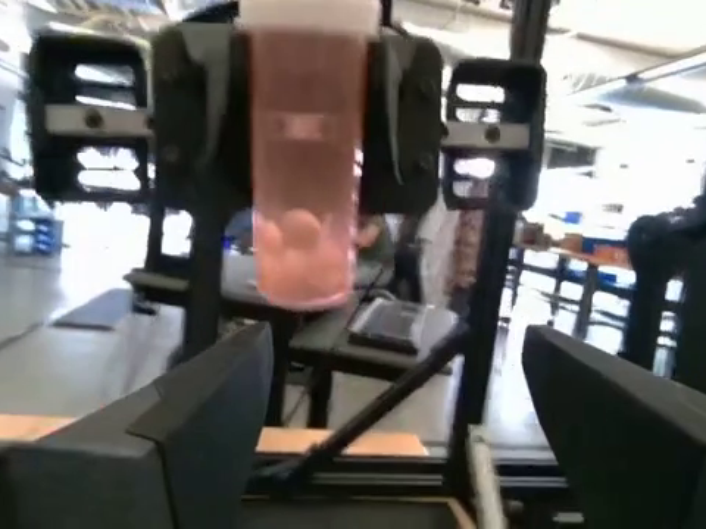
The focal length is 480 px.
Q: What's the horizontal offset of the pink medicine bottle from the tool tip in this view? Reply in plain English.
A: Laterally, the pink medicine bottle lies away from the gripper tips by 1.7 cm to the left.
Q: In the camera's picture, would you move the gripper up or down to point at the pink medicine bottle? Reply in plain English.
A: In the wrist camera frame, the gripper points at the pink medicine bottle by going up.
